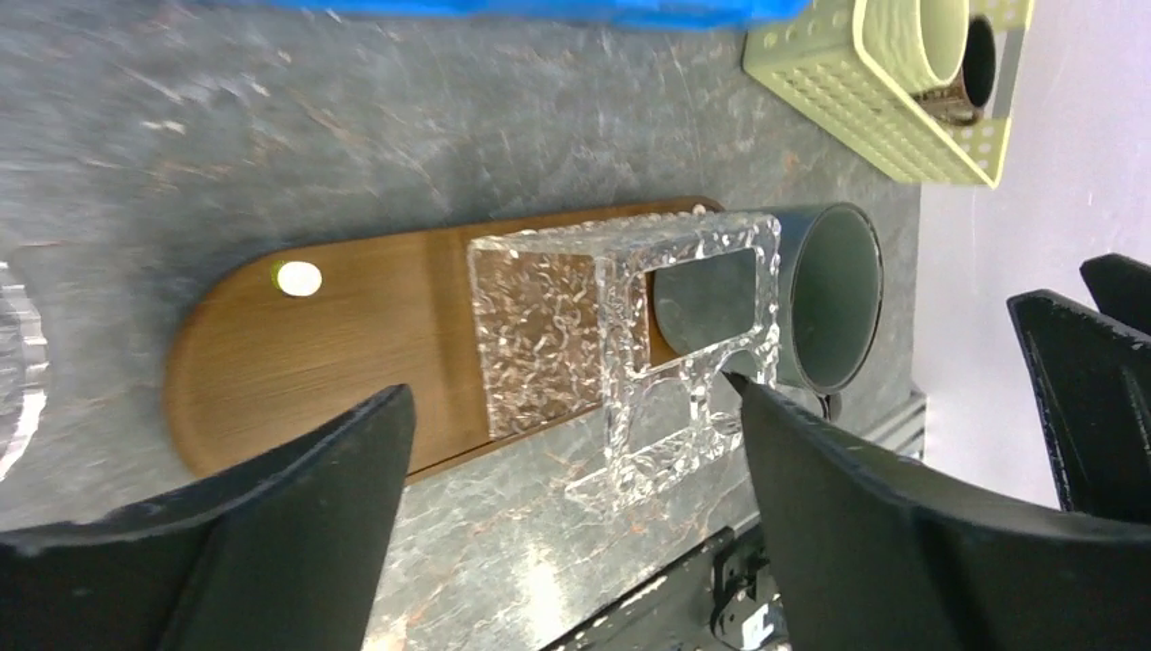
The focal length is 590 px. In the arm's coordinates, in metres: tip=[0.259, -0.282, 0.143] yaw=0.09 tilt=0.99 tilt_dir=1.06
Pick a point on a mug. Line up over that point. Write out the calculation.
Mug: pixel (953, 102)
Spot straight below the gripper: (401, 351)
Error right in the picture ≈ 0.401 m
Error up in the picture ≈ 0.148 m
Picture right, in the arm's axes = (cos(yaw), sin(yaw)) = (cos(0.09), sin(0.09)) = (0.996, 0.090)
Picture up, in the arm's axes = (-sin(yaw), cos(yaw)) = (-0.090, 0.996)
Move = error right × picture right + error up × picture up = 0.401 × (0.996, 0.090) + 0.148 × (-0.090, 0.996) = (0.386, 0.183) m
Goal = tip + move = (0.259, -0.282) + (0.386, 0.183) = (0.645, -0.099) m
Distance to move = √(0.386² + 0.183²) = 0.427 m
Lined up before moving (within 0.02 m)? 0.427 ≥ 0.02, so no
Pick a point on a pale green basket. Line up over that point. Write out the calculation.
Pale green basket: pixel (809, 60)
Spot straight below the gripper: (401, 351)
Error right in the picture ≈ 0.246 m
Error up in the picture ≈ 0.153 m
Picture right, in the arm's axes = (cos(yaw), sin(yaw)) = (cos(0.09), sin(0.09)) = (0.996, 0.090)
Picture up, in the arm's axes = (-sin(yaw), cos(yaw)) = (-0.090, 0.996)
Move = error right × picture right + error up × picture up = 0.246 × (0.996, 0.090) + 0.153 × (-0.090, 0.996) = (0.231, 0.175) m
Goal = tip + move = (0.259, -0.282) + (0.231, 0.175) = (0.490, -0.107) m
Distance to move = √(0.231² + 0.175²) = 0.290 m
Lined up before moving (within 0.02 m)? 0.290 ≥ 0.02, so no
